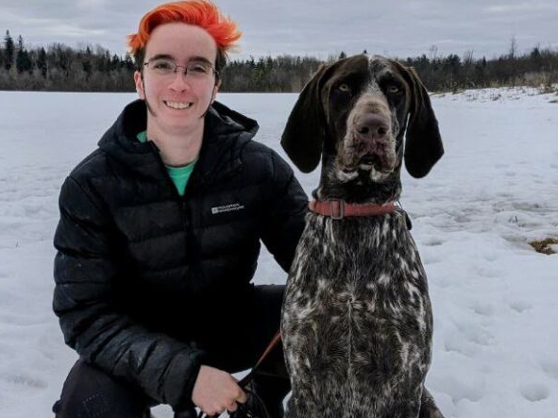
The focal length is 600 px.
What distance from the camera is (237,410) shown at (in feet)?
7.34

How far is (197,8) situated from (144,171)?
0.71m

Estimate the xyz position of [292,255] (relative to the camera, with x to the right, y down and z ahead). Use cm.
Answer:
(6, 21, 271)

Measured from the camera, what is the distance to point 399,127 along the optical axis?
215 cm

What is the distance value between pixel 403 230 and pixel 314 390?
0.63m

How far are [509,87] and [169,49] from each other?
26575mm

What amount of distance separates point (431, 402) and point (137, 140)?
1568 mm

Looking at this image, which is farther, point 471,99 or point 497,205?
point 471,99

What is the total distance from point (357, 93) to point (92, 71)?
74.4 meters

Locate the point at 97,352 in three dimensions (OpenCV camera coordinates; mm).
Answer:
(-672, 532, 2196)

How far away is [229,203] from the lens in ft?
8.17

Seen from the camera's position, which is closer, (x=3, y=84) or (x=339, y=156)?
(x=339, y=156)

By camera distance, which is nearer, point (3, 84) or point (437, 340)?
point (437, 340)

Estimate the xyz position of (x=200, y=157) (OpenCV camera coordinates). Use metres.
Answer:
(-0.32, -0.21, 2.46)

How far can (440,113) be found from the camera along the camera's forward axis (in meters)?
18.4

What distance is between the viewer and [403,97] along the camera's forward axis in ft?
7.06

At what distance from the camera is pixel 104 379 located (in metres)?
2.21

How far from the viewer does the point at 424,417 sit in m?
2.18

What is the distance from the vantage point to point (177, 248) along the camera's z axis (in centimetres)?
241

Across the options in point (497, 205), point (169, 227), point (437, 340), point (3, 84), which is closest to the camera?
point (169, 227)

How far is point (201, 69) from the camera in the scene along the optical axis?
2431 mm

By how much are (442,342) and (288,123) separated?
5.93 ft

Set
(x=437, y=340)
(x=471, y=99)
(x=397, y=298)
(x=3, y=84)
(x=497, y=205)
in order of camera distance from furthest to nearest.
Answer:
(x=3, y=84), (x=471, y=99), (x=497, y=205), (x=437, y=340), (x=397, y=298)
